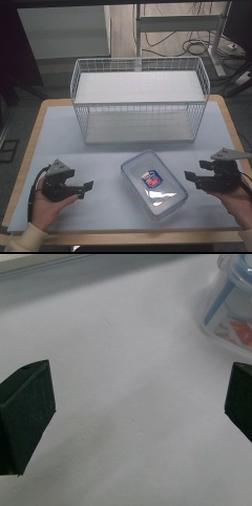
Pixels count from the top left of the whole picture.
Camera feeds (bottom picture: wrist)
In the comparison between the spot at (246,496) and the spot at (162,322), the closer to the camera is the spot at (246,496).
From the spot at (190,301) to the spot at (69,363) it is 0.142 metres.
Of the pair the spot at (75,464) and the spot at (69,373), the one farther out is the spot at (69,373).
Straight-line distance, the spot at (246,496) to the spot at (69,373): 0.141 metres.
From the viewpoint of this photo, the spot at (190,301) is 0.232 metres away.
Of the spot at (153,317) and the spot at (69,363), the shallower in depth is the spot at (69,363).
